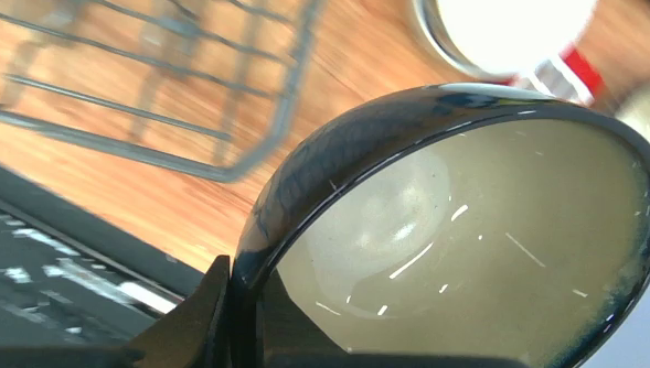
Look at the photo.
The camera is separated from the spot at pixel (151, 281) by thirty-seven centimetres.
The spot at pixel (447, 273) has a depth from the camera of seventeen centimetres.
The depth at the spot at pixel (87, 164) is thirty-four centimetres.
The spot at pixel (547, 8) sits thirty-three centimetres from the camera.
The estimated depth of the spot at pixel (585, 203) from the camera is fifteen centimetres.
The spot at pixel (135, 233) appears at a camera distance of thirty-six centimetres.
The spot at pixel (380, 204) appears at a camera distance of sixteen centimetres.
